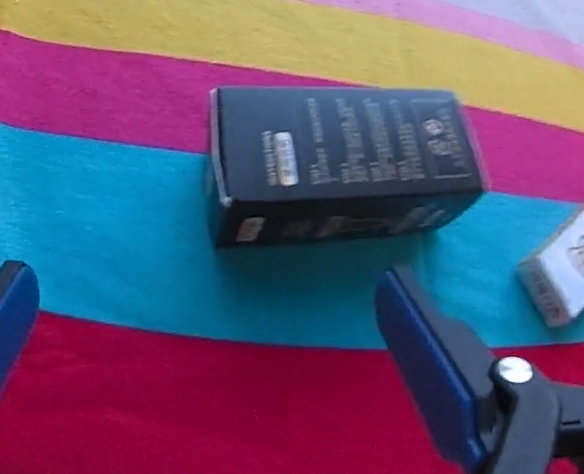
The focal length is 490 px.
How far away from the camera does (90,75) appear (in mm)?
168

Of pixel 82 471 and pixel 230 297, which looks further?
pixel 230 297

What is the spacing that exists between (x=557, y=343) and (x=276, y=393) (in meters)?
0.12

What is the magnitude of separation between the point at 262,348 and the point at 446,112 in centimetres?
9.5

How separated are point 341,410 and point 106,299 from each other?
0.08m

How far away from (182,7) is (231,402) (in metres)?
0.16

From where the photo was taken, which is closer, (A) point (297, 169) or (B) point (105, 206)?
(A) point (297, 169)

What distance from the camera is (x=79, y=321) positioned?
14.0cm

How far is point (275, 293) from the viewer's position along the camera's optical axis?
0.16 metres

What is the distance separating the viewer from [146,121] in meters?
0.17

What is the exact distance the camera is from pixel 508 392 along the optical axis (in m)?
0.08

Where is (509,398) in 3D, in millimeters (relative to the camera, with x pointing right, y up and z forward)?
(39, -30, 78)

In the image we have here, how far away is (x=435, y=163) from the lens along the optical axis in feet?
0.47

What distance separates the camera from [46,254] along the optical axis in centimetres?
14.4

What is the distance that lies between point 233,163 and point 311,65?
0.282 ft

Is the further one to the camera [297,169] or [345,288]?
[345,288]

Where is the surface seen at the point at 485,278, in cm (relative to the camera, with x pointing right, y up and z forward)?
(7.5, -1.8, 17.9)

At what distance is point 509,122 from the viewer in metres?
0.21

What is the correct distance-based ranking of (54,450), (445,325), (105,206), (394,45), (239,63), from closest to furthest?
(445,325) → (54,450) → (105,206) → (239,63) → (394,45)

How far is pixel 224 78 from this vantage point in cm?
18.2

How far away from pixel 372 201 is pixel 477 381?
6.8 centimetres

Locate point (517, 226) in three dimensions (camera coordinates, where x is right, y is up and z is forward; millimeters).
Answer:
(95, 0, 191)

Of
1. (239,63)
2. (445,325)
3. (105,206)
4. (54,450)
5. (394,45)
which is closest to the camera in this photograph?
(445,325)
